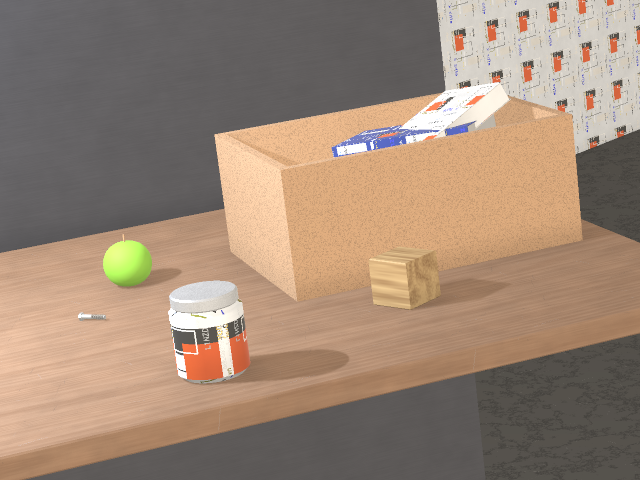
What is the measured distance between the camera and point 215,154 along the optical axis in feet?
8.762

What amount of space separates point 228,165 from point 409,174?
0.298 metres

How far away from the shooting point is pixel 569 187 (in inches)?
88.54

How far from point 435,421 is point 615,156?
3874mm

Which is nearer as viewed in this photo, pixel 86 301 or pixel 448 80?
pixel 86 301

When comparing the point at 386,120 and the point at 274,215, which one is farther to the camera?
the point at 386,120

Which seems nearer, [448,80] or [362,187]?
[362,187]

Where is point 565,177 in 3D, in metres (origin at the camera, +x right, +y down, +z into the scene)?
(0.320, -0.082, 2.244)

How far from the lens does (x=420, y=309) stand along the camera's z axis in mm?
2063

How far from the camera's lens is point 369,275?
2.181 m

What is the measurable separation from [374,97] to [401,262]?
0.729 metres

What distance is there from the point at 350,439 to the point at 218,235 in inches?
19.85

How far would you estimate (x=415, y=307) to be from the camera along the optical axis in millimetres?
2070

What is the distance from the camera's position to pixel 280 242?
7.140ft

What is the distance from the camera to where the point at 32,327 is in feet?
7.172

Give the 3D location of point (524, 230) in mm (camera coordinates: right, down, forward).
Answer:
(266, -12, 2240)

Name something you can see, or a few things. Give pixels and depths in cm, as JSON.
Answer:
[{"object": "block", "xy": [404, 278], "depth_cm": 205.7}]

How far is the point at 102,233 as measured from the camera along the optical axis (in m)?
2.630
